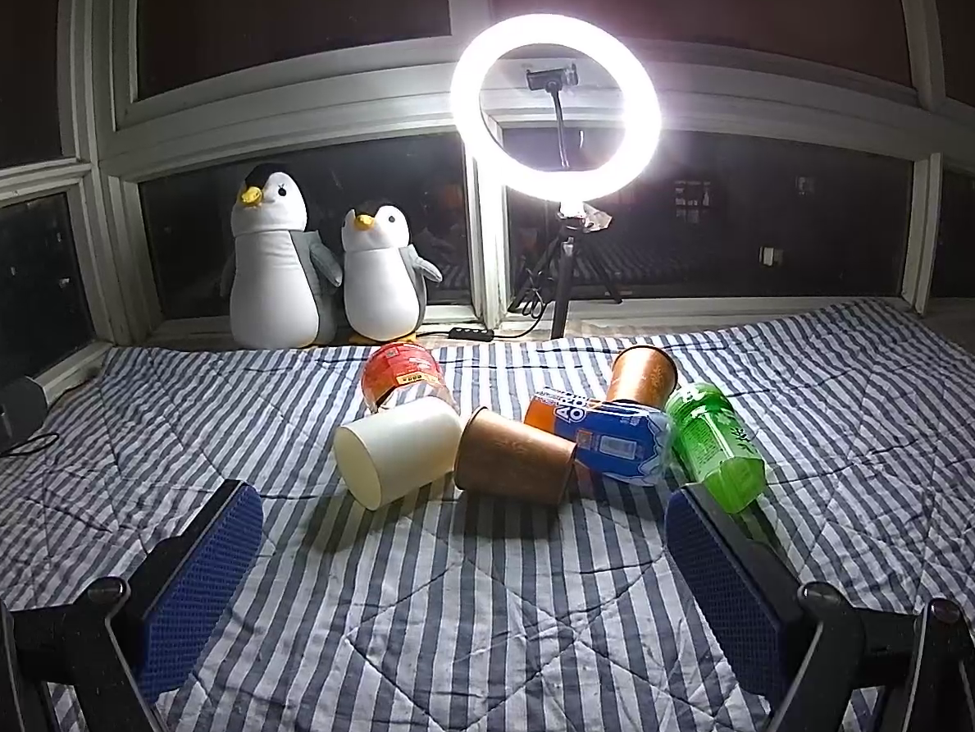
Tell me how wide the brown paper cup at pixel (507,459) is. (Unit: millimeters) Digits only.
60
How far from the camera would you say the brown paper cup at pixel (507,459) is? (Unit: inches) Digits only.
15.2
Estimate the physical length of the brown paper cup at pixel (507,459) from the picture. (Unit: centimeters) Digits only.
9.0
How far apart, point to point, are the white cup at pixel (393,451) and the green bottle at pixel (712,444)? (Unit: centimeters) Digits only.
25.6
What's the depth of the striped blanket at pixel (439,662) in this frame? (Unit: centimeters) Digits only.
26.5
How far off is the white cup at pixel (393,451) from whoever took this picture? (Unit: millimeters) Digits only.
392
